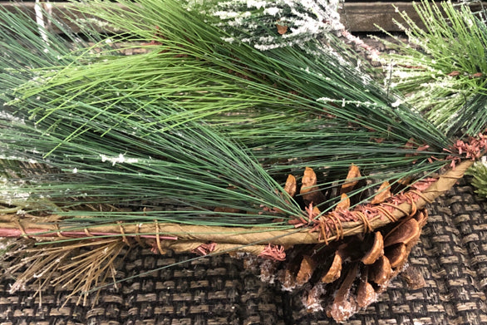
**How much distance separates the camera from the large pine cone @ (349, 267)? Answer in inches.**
About 13.5 inches.

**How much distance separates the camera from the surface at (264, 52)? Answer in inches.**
About 13.8 inches.

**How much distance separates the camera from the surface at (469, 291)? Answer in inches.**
About 14.5 inches.

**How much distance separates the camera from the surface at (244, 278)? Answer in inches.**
About 14.6 inches.

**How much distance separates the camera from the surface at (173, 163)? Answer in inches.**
About 12.8 inches.

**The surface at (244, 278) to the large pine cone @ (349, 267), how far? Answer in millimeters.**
About 54 millimeters.

